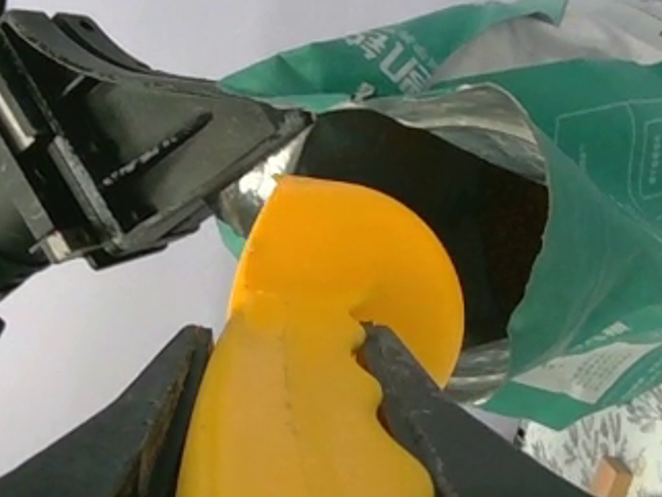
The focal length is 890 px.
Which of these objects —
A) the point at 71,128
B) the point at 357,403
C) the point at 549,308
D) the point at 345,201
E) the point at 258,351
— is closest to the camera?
the point at 357,403

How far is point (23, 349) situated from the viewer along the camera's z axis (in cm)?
78.1

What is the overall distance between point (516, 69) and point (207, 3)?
1.529ft

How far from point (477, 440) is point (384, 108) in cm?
18.7

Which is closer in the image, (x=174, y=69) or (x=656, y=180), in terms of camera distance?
(x=656, y=180)

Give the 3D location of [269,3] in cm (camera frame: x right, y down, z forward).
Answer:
(-5.2, -20.5, 73.8)

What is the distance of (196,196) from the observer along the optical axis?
318mm

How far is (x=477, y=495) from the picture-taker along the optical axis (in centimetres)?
7.8

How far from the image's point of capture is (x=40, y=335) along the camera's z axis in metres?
0.780

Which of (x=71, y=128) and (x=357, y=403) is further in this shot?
(x=71, y=128)

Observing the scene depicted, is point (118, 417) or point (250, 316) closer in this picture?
point (118, 417)

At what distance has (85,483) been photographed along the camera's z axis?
0.081 meters

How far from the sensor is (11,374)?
2.575ft

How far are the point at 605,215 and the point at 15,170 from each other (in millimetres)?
204

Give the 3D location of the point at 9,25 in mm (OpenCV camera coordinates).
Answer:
(-120, -83, 324)

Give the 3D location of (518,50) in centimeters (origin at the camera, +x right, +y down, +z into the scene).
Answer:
(6.9, -7.4, 33.5)

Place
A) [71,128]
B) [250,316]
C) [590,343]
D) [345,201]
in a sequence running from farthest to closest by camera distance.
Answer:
[71,128] → [590,343] → [345,201] → [250,316]

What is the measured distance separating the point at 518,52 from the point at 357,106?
0.078 meters

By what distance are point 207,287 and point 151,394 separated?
0.692m

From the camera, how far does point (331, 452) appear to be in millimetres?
90

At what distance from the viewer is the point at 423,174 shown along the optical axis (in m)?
0.318

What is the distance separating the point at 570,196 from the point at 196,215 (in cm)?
15.0

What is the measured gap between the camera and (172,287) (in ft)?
2.586
